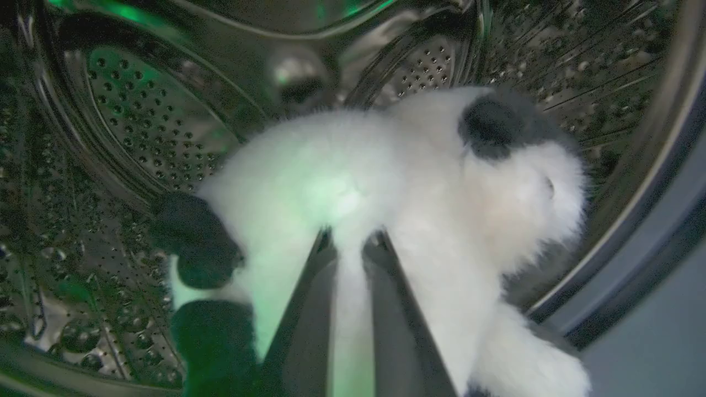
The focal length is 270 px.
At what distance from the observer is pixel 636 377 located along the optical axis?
0.127m

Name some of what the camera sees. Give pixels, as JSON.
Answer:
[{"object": "white-and-black panda plush", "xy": [386, 182]}]

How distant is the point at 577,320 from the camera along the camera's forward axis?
0.154 metres

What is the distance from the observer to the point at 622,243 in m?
0.140

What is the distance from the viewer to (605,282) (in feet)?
0.478
